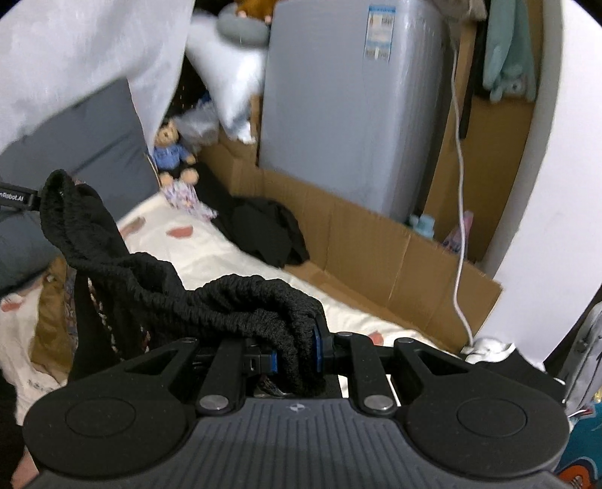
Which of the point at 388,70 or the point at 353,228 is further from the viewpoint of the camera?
the point at 353,228

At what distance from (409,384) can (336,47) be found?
723mm

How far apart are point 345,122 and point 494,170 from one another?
1.433 ft

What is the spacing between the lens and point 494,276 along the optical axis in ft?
1.51

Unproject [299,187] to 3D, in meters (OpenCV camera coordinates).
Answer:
(0.001, -0.187, 0.758)

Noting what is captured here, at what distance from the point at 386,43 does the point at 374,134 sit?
227 millimetres

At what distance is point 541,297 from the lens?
1.312 feet

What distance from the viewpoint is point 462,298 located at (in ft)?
1.69

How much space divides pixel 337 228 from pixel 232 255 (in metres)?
0.29

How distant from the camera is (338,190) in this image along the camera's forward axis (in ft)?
2.39

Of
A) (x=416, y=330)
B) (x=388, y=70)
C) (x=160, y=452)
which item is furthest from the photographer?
(x=416, y=330)

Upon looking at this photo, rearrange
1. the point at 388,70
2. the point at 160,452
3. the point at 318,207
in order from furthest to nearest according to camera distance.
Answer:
the point at 318,207 > the point at 388,70 > the point at 160,452

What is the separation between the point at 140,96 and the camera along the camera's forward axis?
72.1cm

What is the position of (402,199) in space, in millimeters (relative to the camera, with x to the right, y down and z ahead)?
(292, -163, 755)

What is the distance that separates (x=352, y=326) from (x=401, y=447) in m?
0.58

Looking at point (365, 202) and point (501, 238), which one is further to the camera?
point (365, 202)

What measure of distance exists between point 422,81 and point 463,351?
2.115 ft

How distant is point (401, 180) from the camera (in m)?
0.70

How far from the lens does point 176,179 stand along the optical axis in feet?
2.99

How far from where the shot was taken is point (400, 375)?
7.8 centimetres

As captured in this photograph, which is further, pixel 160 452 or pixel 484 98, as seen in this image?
pixel 484 98

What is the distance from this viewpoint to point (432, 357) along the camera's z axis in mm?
78

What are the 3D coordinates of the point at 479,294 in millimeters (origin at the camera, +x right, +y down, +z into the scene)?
(362, 75, 485)
